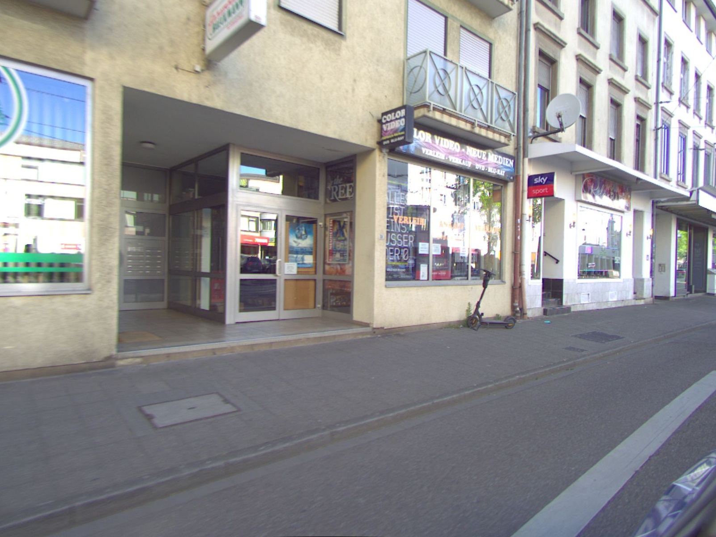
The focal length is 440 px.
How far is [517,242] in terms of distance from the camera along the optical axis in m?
10.9

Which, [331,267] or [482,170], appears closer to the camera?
[331,267]

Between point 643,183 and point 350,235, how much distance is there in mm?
12474

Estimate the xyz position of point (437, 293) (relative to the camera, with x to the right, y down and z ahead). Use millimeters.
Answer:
(1577, 487, 9002)

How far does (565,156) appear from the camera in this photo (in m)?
12.6

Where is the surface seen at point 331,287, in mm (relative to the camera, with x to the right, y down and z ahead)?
(-540, 382, 8975)

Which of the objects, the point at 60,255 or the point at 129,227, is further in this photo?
the point at 129,227

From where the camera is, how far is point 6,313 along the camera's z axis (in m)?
4.31

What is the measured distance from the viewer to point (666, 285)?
19.9 meters

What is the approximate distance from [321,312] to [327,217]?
1.84 metres

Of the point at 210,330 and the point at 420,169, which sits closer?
the point at 210,330

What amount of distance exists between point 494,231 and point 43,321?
30.5ft

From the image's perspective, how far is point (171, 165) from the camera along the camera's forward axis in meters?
9.46

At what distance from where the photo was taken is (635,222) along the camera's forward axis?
16.3m

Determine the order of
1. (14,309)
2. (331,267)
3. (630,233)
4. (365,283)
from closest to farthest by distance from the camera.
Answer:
(14,309), (365,283), (331,267), (630,233)

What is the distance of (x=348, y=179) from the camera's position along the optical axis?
8.48 meters

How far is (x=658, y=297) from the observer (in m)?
20.1

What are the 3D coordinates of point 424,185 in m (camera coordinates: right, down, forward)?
(1.37, -1.67, 9.35)

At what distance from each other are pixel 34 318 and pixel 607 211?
1624 cm

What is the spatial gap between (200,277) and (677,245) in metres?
20.2

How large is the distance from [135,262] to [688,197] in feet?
66.0

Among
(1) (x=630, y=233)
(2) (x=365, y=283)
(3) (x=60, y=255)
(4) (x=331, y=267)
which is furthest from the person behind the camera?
(1) (x=630, y=233)

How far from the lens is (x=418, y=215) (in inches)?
364
